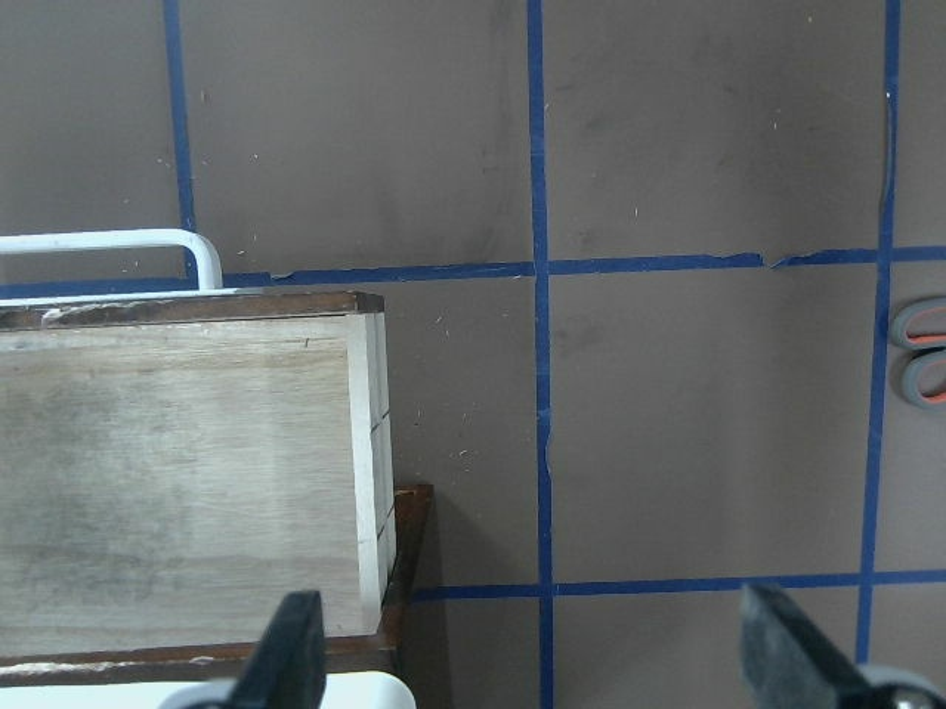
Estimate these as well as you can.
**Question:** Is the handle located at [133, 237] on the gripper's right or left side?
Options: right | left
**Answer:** left

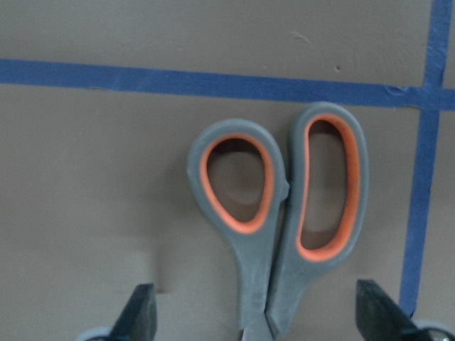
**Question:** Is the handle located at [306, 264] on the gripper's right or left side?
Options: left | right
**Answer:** right

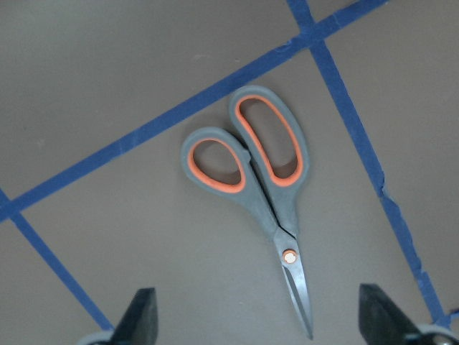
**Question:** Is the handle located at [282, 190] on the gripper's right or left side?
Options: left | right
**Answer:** right

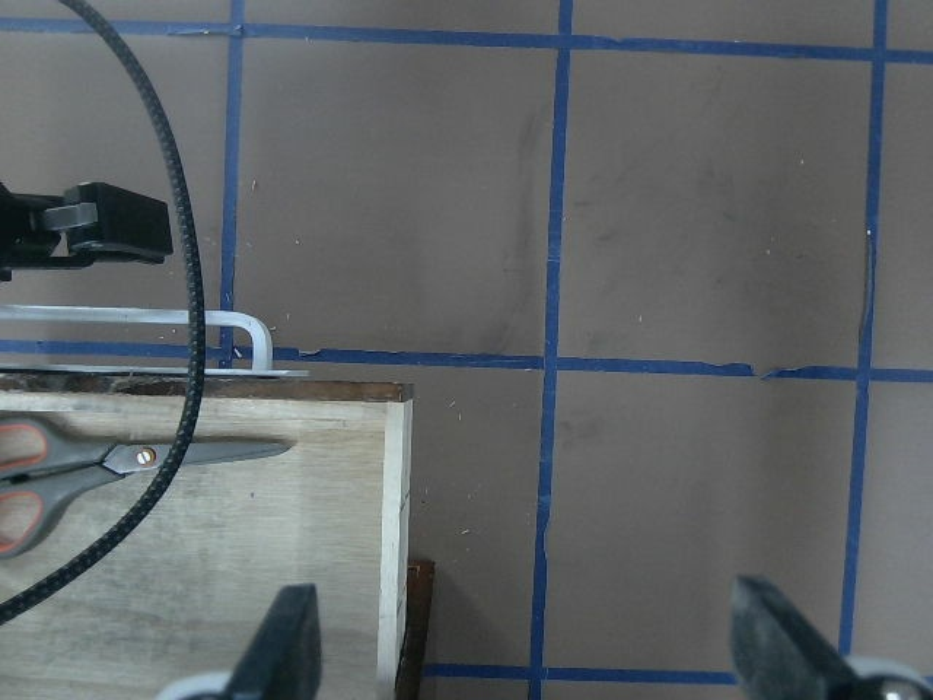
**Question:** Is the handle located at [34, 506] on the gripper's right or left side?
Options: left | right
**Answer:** left

